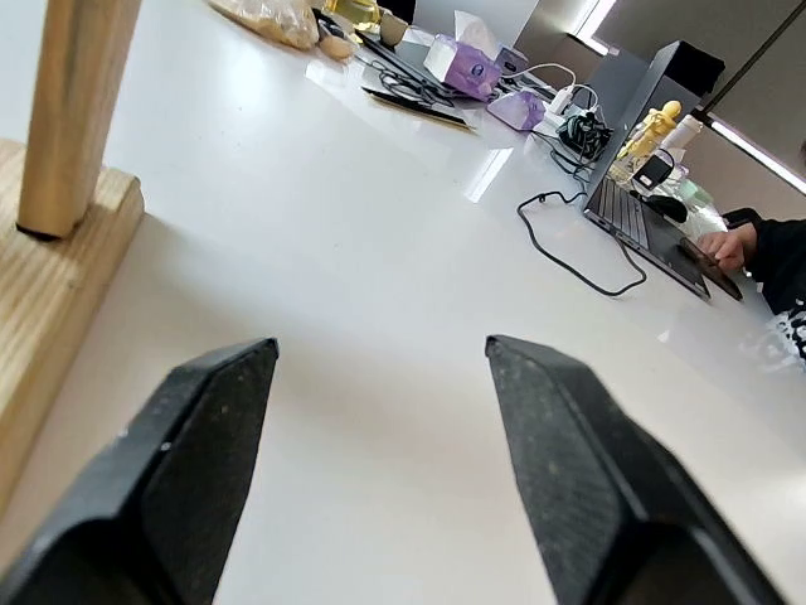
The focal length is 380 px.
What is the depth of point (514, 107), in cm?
73.5
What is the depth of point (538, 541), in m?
0.074
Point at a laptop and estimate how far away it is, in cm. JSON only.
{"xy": [617, 211], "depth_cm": 67.2}
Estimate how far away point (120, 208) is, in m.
0.181
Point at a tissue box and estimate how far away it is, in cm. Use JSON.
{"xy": [460, 66], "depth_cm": 68.4}
